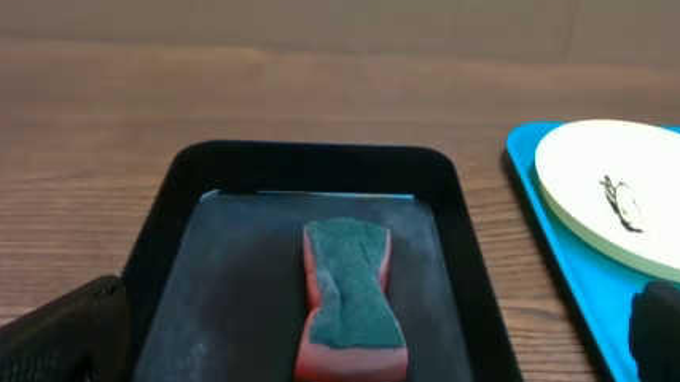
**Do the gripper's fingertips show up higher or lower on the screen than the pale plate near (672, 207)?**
lower

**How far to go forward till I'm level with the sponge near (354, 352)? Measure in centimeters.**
9.8 cm

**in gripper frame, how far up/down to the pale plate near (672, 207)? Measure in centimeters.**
down by 15.8 cm

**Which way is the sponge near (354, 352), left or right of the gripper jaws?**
left

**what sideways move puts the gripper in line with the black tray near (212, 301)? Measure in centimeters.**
left by 9.5 cm

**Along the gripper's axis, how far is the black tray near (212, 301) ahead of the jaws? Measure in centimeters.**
14.3 cm

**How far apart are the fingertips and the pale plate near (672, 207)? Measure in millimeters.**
371 mm

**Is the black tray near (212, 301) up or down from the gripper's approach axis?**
down

